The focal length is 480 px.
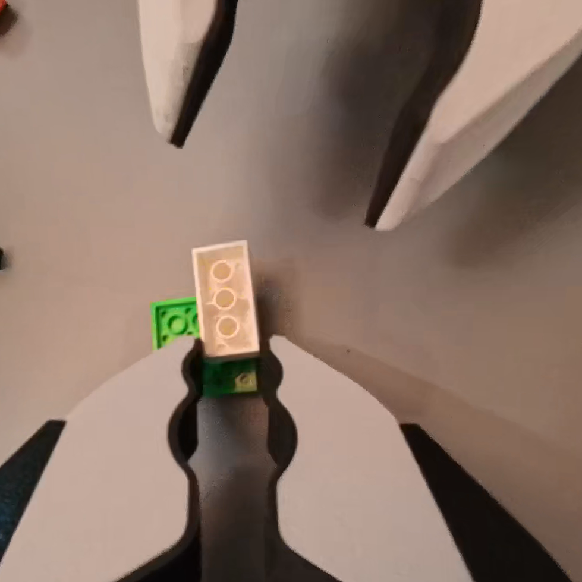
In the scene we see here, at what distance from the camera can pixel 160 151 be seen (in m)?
0.176

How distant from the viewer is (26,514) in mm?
65

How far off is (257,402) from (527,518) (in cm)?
8.2

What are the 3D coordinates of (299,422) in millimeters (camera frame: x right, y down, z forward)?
(1, 27, 93)

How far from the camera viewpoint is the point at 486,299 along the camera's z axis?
0.506 ft

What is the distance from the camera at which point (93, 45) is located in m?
0.192

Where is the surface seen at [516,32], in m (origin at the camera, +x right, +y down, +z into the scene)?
(0.035, -0.040, 0.093)

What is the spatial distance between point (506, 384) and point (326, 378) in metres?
0.067

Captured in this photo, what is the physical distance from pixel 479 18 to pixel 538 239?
8.5cm

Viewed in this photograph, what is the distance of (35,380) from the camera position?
0.494 ft

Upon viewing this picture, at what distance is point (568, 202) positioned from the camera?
0.163 meters

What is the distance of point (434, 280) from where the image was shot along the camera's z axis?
157mm

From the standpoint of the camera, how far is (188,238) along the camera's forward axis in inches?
6.49

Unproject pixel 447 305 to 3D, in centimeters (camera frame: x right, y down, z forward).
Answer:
(4.6, 0.7, 15.4)

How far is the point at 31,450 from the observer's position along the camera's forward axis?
78 millimetres
